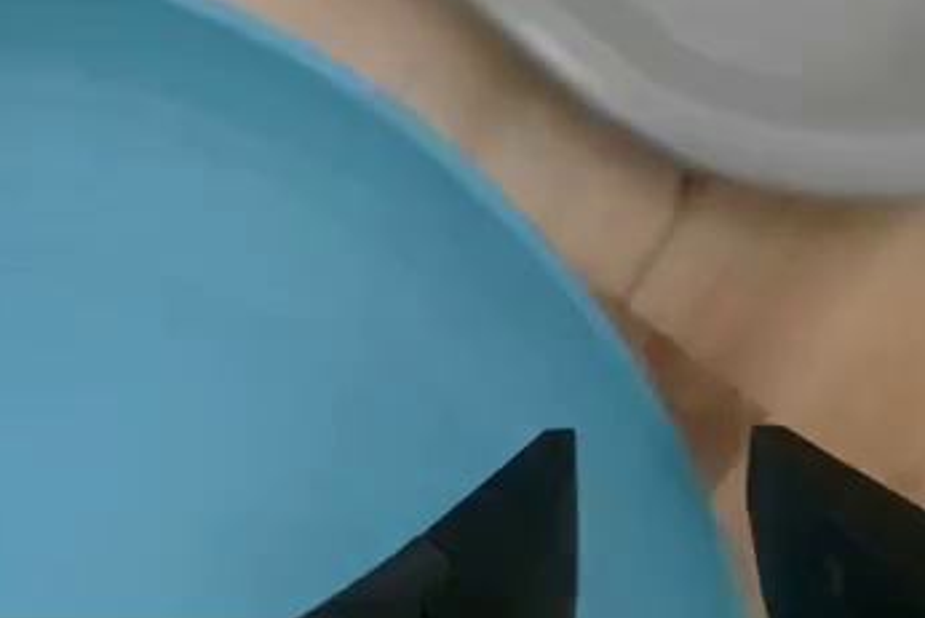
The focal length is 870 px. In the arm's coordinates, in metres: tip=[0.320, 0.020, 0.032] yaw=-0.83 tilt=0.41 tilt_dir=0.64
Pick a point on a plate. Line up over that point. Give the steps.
Plate: pixel (135, 309)
Going straight down, the gripper lands at: (651, 446)
Offset right in the image ≈ -0.085 m
Offset up in the image ≈ 0.023 m
Image right, in the arm's axes = (cos(yaw), sin(yaw)) = (cos(-0.83), sin(-0.83)) = (0.675, -0.738)
Image up, in the arm's axes = (-sin(yaw), cos(yaw)) = (0.738, 0.675)
Move = offset right × image right + offset up × image up = -0.085 × (0.675, -0.738) + 0.023 × (0.738, 0.675) = (-0.040, 0.078) m
Goal = tip + move = (0.320, 0.020) + (-0.040, 0.078) = (0.280, 0.098) m
Distance to move = √((-0.040)² + 0.078²) = 0.088 m
Lined up already (within 0.02 m)? 0.088 ≥ 0.02, so no
